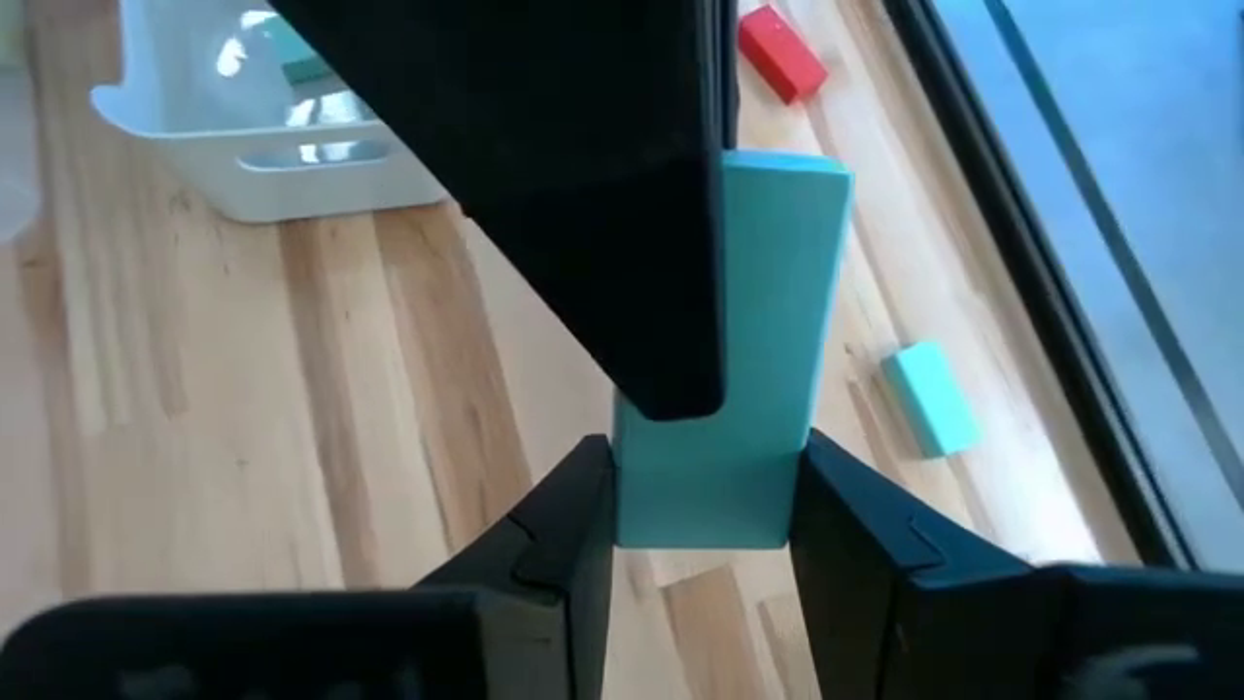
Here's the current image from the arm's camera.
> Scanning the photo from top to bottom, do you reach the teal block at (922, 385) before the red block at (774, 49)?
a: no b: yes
a
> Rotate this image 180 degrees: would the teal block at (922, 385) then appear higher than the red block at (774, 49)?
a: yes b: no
a
